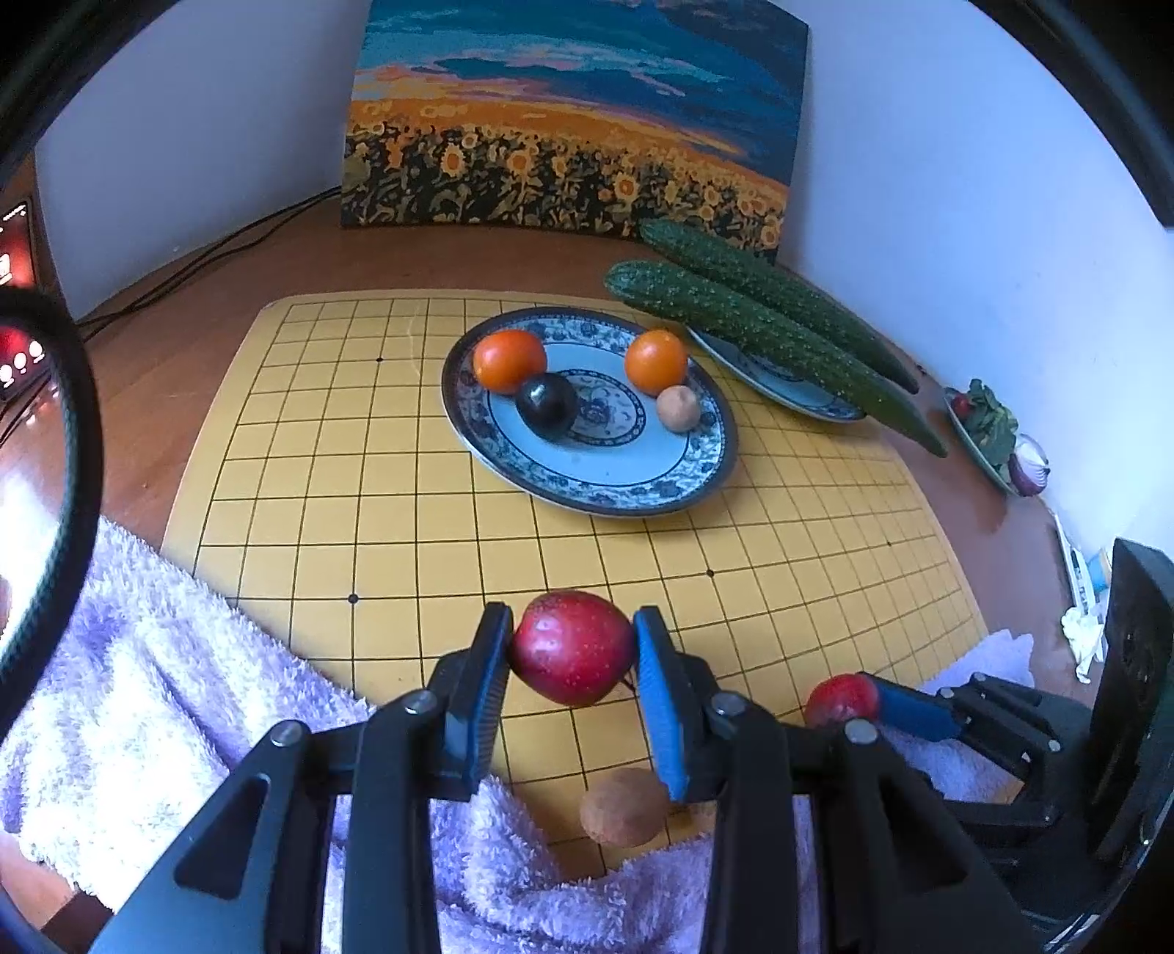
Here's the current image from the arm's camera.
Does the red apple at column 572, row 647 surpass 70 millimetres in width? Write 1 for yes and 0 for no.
0
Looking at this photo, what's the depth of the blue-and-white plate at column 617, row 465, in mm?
201 millimetres
